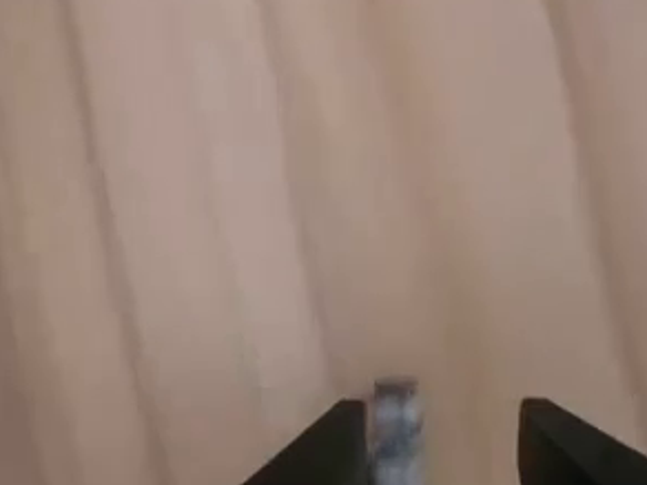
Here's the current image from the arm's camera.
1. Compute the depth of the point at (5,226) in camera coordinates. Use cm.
15.4
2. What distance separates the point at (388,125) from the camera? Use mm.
147
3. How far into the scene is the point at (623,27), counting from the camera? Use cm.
14.4
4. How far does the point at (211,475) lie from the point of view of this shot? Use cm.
14.2
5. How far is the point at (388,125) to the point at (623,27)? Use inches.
2.0
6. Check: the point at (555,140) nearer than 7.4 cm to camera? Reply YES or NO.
NO
